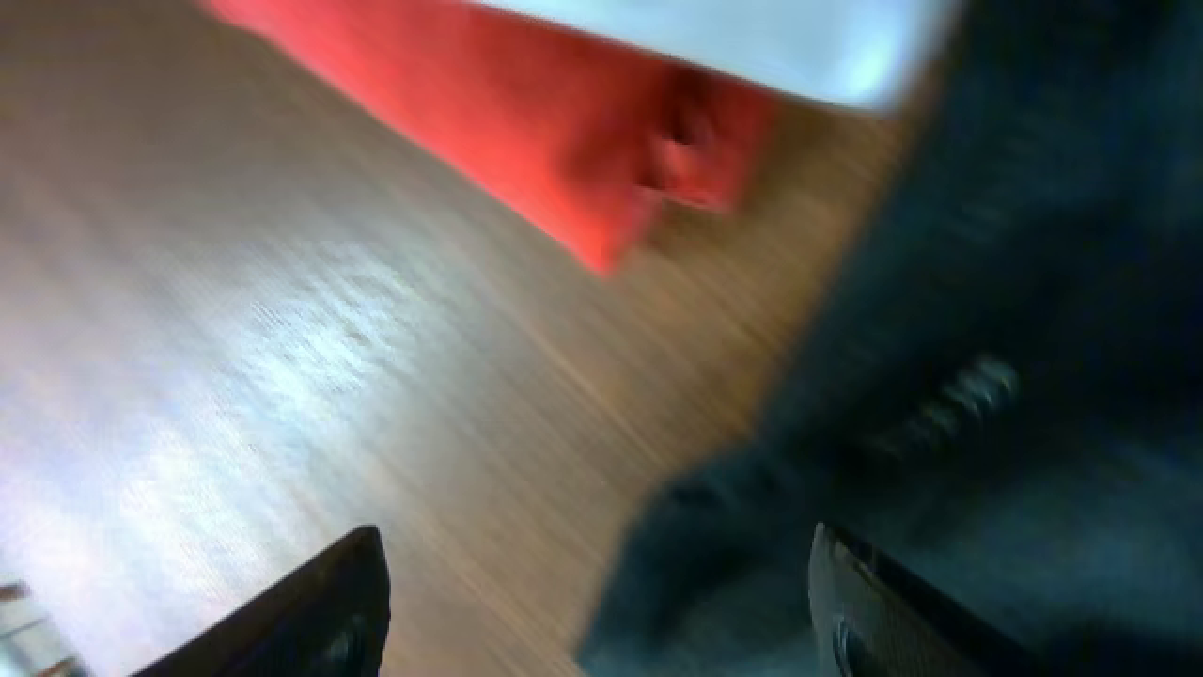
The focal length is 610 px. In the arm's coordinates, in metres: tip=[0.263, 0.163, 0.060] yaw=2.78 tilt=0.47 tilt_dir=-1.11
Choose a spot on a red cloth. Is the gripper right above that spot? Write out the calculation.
Red cloth: pixel (591, 128)
Going straight down, the gripper lands at: (692, 433)
Gap right in the picture: about -0.015 m
Gap up in the picture: about 0.070 m
Picture right, in the arm's axes = (cos(yaw), sin(yaw)) = (cos(2.78), sin(2.78)) = (-0.935, 0.354)
Picture up, in the arm's axes = (-sin(yaw), cos(yaw)) = (-0.354, -0.935)
Move = gap right * picture right + gap up * picture up = -0.015 * (-0.935, 0.354) + 0.070 * (-0.354, -0.935) = (-0.011, -0.071) m
New position = tip + move = (0.263, 0.163) + (-0.011, -0.071) = (0.252, 0.092) m
Length of the move = sqrt((-0.011)^2 + (-0.071)^2) = 0.072 m
Lined up (within 0.02 m)? 0.072 >= 0.02, so no
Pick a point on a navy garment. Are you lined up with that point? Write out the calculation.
Navy garment: pixel (1021, 271)
Going straight down, the gripper lands at: (692, 433)
Gap right in the picture: about 0.070 m
Gap up in the picture: about 0.044 m
Picture right, in the arm's axes = (cos(yaw), sin(yaw)) = (cos(2.78), sin(2.78)) = (-0.935, 0.354)
Picture up, in the arm's axes = (-sin(yaw), cos(yaw)) = (-0.354, -0.935)
Move = gap right * picture right + gap up * picture up = 0.070 * (-0.935, 0.354) + 0.044 * (-0.354, -0.935) = (-0.081, -0.016) m
New position = tip + move = (0.263, 0.163) + (-0.081, -0.016) = (0.182, 0.147) m
Length of the move = sqrt((-0.081)^2 + (-0.016)^2) = 0.083 m
Lined up (within 0.02 m)? 0.083 >= 0.02, so no
